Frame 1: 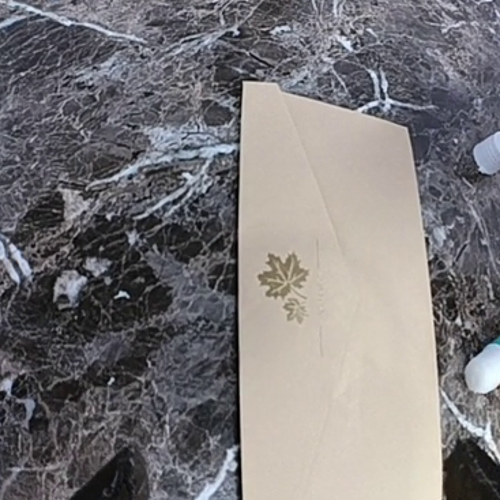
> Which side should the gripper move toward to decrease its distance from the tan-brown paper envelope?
right
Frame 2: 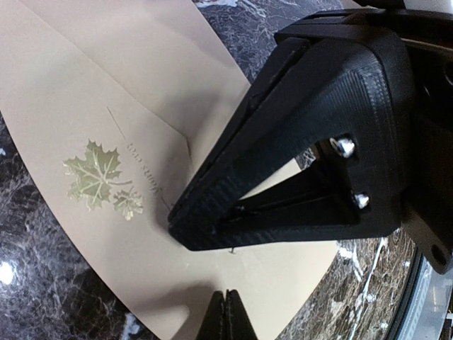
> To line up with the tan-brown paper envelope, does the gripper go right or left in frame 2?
left
